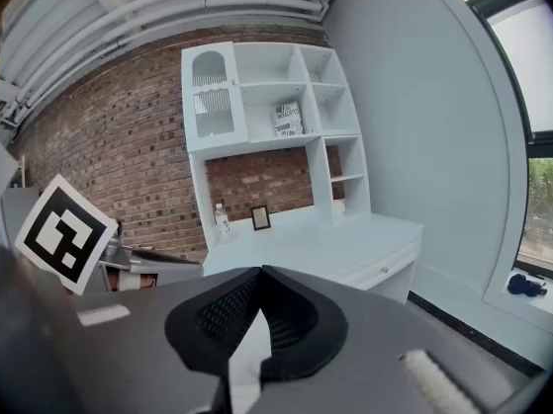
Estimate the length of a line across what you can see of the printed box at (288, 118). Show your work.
Physical span ~ 16.4 cm
Edges: (274, 121), (300, 117)
Span in pixels = sqrt((300 - 274)**2 + (121 - 117)**2) = 26 px
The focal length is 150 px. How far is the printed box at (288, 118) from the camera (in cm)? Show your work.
Depth = focal length * physical span / span in pixels = 150 * 16.4 / 26 = 94.6 cm
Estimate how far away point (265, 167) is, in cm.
103.4
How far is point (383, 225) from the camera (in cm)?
62.3
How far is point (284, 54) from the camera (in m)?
0.77
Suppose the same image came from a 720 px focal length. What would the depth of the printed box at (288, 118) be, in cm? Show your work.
Depth = focal length * physical span / span in pixels = 720 * 16.4 / 26 = 454.2 cm
